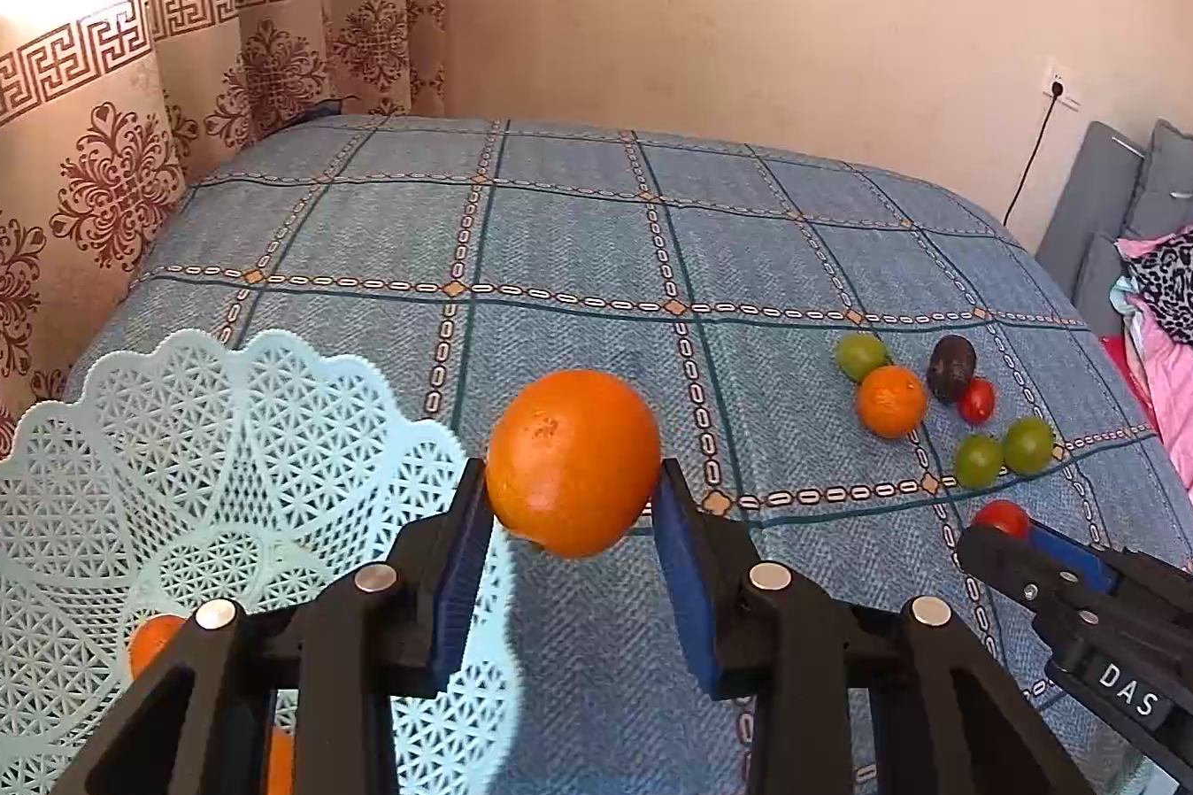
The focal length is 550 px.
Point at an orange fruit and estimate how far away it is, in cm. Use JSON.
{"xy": [572, 460], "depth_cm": 9.9}
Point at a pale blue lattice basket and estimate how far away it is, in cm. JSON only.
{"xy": [203, 472], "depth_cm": 18.4}
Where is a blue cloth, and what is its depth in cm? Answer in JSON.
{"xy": [468, 256], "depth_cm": 32.6}
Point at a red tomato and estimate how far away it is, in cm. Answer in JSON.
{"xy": [974, 404], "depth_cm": 25.6}
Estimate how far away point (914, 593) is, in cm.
18.8
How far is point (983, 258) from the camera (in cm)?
39.5
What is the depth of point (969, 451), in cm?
22.5
